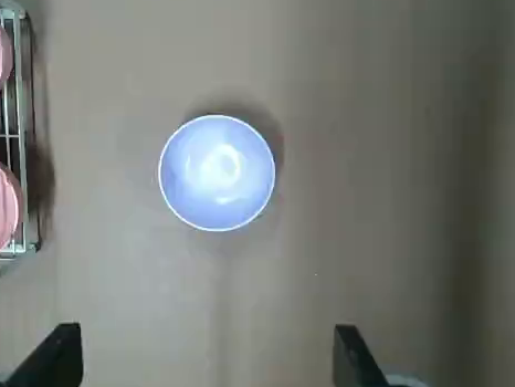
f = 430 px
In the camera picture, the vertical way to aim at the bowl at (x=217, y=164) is up.
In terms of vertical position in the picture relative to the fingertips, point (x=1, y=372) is further down.
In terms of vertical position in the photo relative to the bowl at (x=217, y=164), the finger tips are further down.
